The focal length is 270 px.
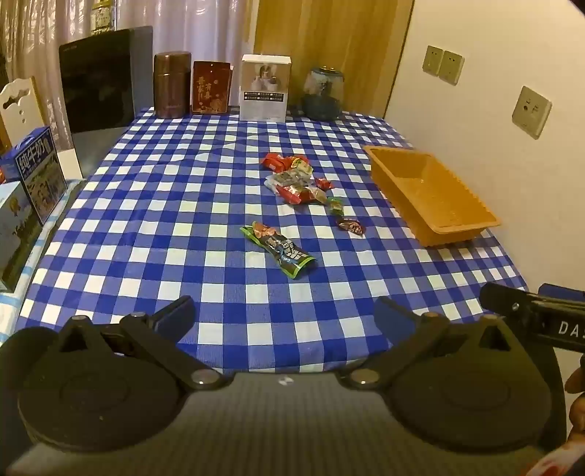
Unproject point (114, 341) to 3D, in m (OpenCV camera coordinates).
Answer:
(-0.059, 0.038, 0.076)

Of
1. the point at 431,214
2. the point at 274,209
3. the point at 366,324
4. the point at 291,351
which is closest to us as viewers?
the point at 291,351

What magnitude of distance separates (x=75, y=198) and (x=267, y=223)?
14.75 inches

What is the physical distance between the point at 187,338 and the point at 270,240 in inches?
6.79

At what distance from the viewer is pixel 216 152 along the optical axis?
1.895 feet

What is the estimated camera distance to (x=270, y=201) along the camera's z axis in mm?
476

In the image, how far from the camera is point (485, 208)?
44.6 cm

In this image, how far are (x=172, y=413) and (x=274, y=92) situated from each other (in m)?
0.767

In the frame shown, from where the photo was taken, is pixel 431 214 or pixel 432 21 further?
pixel 432 21

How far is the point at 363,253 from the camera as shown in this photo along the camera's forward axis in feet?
1.330

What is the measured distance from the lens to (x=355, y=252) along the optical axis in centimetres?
40.5

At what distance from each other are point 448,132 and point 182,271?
72.7 centimetres

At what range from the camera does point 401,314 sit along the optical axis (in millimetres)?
106

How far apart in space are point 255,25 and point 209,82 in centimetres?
23.7

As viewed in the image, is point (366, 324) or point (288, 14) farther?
point (288, 14)

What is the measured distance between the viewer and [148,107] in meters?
0.756

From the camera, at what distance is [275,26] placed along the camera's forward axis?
65.8 centimetres

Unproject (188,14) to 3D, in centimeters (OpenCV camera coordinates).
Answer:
(-56.2, -126.6, 114.9)

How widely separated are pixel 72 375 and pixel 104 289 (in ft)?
0.998

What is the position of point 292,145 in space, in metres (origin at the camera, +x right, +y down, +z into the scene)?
(0.019, -0.208, 0.645)

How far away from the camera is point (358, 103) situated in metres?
0.882

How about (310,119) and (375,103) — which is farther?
(375,103)

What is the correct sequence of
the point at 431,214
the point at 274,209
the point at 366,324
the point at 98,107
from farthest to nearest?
the point at 98,107 > the point at 431,214 > the point at 274,209 > the point at 366,324
